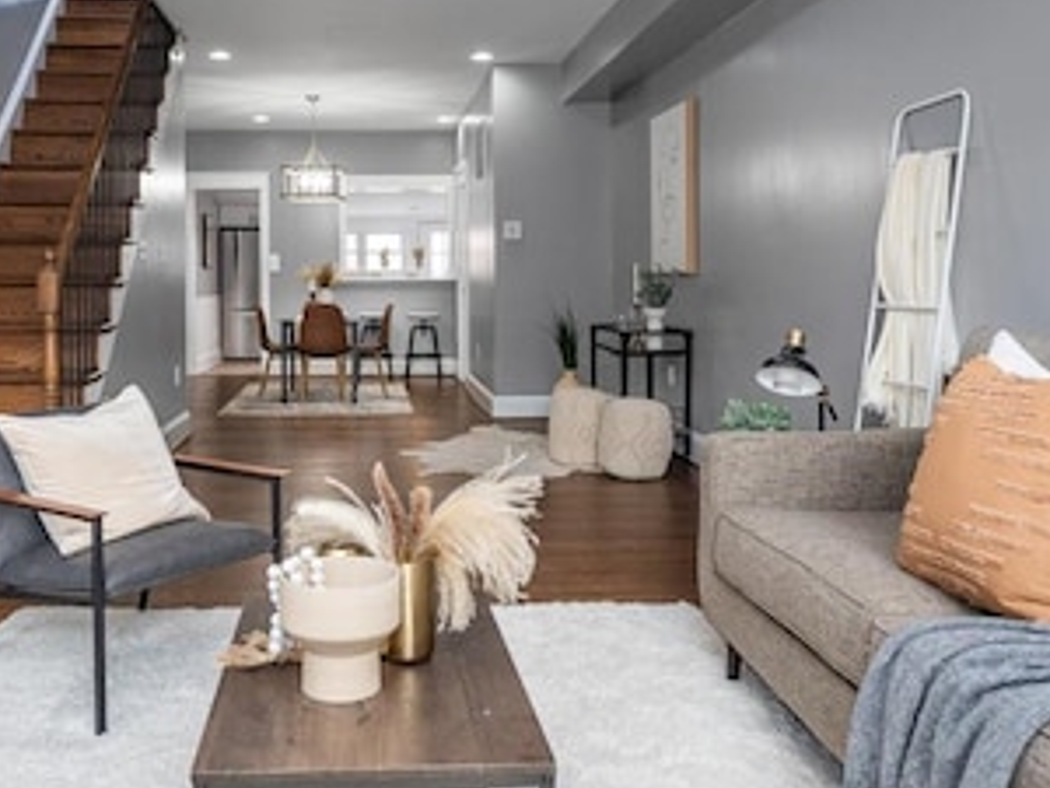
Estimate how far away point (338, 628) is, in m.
1.602
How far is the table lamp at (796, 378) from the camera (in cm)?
304.1
